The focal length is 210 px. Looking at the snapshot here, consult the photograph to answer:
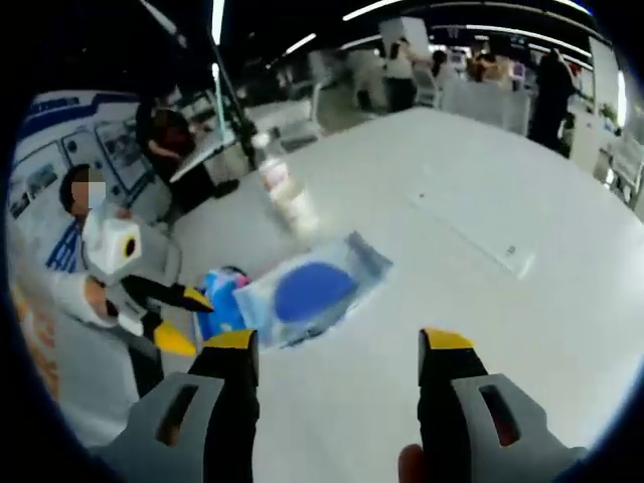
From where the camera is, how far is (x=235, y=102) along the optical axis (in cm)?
62.5

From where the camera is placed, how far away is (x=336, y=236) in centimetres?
36.1

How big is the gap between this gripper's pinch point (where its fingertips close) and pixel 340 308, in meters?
0.131

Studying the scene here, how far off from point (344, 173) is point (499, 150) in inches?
18.61

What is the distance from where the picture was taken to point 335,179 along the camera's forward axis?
50.0 cm

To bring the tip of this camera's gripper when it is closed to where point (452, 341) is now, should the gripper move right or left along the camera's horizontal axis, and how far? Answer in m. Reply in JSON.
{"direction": "right", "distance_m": 0.047}

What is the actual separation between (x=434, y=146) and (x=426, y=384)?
1.975 feet

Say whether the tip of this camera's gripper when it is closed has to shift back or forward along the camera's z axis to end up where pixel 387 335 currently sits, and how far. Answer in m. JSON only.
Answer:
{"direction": "forward", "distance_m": 0.098}

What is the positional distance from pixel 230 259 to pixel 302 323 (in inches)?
8.79

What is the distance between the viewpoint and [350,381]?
197 millimetres

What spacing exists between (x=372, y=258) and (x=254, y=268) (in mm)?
209

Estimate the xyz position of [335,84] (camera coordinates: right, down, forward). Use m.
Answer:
(0.065, -3.079, 3.518)

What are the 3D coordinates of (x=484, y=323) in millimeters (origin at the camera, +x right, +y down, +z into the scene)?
(184, 106, 195)

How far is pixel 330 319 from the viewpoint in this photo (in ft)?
0.814

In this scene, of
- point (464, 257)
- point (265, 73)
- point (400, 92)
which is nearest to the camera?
point (464, 257)

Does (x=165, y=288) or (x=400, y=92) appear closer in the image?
(x=165, y=288)

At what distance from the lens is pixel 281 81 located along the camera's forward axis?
3471 mm

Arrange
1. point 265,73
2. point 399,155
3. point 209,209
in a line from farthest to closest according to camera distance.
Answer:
point 265,73, point 209,209, point 399,155

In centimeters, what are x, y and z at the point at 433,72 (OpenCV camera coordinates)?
(126.4, -205.4, 186.7)

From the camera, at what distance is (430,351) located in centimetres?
8.1

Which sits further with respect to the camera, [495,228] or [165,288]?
[495,228]

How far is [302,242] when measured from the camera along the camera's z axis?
373mm

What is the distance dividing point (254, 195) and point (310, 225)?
25.7 cm

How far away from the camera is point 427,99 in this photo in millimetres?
2145

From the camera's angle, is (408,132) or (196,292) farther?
(408,132)

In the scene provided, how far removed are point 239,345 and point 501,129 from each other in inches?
38.63

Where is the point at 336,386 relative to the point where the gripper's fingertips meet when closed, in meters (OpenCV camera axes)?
(-0.007, 0.113, 0.068)
